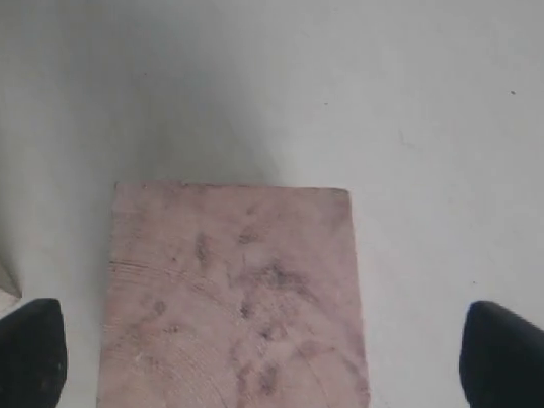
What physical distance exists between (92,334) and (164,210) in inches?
3.64

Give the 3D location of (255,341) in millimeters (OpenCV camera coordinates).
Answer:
(-5, 39, 143)

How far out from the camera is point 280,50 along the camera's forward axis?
0.897 feet

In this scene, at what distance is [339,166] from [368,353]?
92 millimetres

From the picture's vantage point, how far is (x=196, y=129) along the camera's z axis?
9.87 inches

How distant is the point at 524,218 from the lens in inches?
10.58

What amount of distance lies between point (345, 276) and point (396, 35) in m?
0.187

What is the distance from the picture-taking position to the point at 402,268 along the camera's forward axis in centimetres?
24.5

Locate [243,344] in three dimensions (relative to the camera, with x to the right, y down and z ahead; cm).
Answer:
(-0.8, 4.0, 14.2)

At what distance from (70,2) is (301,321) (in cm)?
21.8

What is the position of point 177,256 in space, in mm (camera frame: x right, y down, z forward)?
(-28, 16, 148)

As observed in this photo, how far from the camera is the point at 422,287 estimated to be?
9.62 inches

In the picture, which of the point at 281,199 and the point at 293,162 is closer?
the point at 281,199

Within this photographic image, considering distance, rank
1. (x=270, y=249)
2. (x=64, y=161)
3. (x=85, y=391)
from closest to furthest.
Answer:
(x=270, y=249)
(x=85, y=391)
(x=64, y=161)

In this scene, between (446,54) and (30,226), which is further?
(446,54)

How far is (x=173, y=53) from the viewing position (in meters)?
0.263

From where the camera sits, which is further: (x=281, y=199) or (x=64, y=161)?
(x=64, y=161)

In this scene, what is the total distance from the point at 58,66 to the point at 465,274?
0.230 m

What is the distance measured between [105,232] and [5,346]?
13.7 cm

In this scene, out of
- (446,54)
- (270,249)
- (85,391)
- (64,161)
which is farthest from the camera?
(446,54)

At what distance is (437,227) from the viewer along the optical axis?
257 millimetres

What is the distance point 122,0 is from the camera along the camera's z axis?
26.9 centimetres

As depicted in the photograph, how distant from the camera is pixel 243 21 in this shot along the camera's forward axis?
0.276 meters
